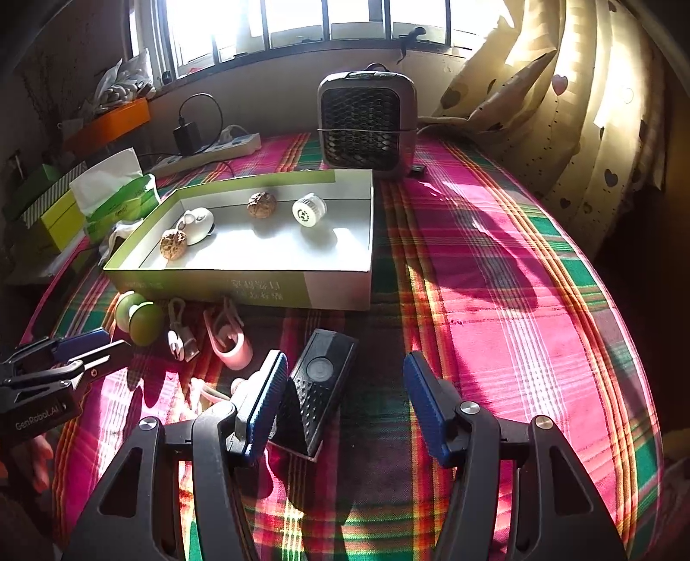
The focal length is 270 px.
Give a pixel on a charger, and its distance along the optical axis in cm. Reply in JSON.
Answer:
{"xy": [187, 139], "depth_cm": 40.3}

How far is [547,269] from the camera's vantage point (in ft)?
0.603

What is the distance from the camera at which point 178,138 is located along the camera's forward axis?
398mm

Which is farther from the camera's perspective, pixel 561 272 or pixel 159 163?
pixel 159 163

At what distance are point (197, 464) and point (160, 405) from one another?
0.372ft

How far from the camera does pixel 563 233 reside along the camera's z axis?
22.1cm

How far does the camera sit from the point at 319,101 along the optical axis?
24.8cm

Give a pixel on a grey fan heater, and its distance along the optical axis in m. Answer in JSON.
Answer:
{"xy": [367, 121], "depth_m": 0.244}

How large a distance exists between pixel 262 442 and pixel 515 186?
15.83 inches

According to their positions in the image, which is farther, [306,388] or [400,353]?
[400,353]

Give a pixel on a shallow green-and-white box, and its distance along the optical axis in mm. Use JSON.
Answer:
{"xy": [242, 283], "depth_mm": 159}

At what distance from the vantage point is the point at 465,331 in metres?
0.153

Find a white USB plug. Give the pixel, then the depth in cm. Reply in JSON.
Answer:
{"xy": [190, 347], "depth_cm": 14.9}

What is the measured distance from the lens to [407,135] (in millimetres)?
242

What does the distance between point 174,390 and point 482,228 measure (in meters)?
0.285

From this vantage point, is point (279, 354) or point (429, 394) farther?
point (279, 354)

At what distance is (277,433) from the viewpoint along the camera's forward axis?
0.334 ft

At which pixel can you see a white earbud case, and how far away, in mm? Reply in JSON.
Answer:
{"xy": [196, 225], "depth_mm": 230}

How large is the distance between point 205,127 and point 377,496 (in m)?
0.754

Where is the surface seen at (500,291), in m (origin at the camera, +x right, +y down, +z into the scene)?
(0.117, 0.002, 0.172)

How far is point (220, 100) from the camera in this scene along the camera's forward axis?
473 mm

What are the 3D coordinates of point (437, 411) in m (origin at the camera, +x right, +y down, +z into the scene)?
(0.030, 0.039, 0.075)

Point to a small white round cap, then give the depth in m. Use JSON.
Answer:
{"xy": [308, 210], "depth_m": 0.218}
